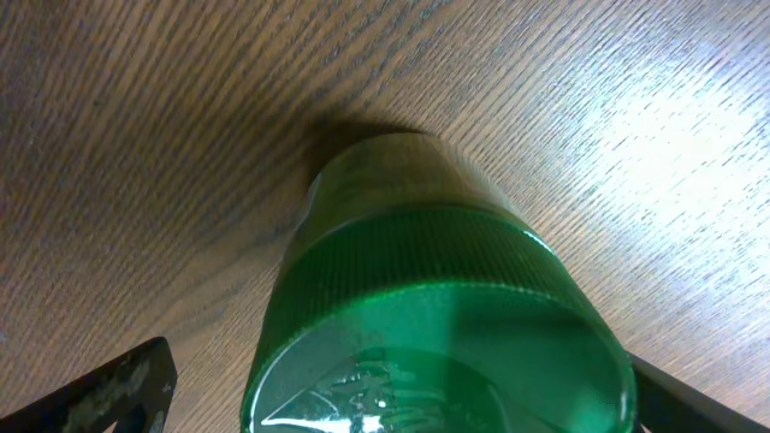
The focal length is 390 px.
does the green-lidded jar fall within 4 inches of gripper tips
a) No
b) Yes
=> b) Yes
